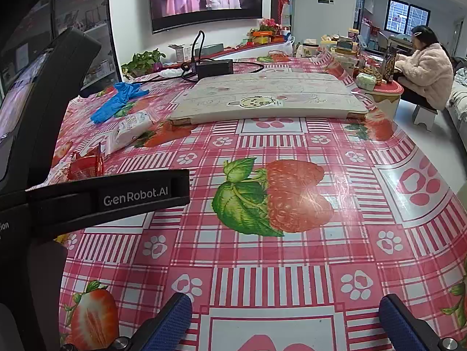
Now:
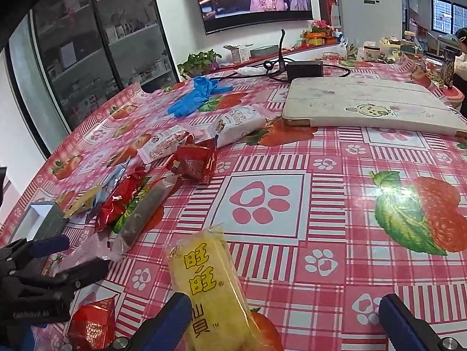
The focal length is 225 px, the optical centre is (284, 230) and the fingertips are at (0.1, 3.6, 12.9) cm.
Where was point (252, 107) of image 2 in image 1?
[147, 111]
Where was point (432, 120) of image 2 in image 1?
[320, 104]
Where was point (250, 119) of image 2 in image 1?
[139, 123]
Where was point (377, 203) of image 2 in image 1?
[218, 190]
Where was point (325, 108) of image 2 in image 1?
[209, 105]
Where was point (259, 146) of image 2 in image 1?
[143, 148]
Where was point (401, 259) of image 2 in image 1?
[226, 241]
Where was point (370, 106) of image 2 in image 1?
[255, 98]
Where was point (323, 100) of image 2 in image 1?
[212, 97]
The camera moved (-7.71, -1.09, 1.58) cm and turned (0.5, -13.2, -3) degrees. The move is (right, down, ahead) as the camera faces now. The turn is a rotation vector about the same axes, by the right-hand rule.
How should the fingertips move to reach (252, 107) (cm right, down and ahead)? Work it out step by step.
Same point in image 1: (147, 111)
Lens distortion: too large to triangulate
Depth by eye ≈ 24.2 cm
Right of the camera ≈ -3.9 cm
Down from the camera ≈ -14.9 cm
Offset = (right, down, depth) - fingertips = (-3.9, -14.9, 24.2) - (0.1, 3.6, 12.9) = (-4.0, -18.5, 11.3) cm
If I closed now, would that point be between the fingertips? no
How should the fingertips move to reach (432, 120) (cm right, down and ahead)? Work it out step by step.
Same point in image 1: (320, 104)
Lens distortion: too large to triangulate
Depth by eye ≈ 20.9 cm
Right of the camera ≈ 18.2 cm
Down from the camera ≈ -13.6 cm
Offset = (right, down, depth) - fingertips = (18.2, -13.6, 20.9) - (0.1, 3.6, 12.9) = (18.1, -17.2, 8.0) cm
If I closed now, would that point be between the fingertips? no
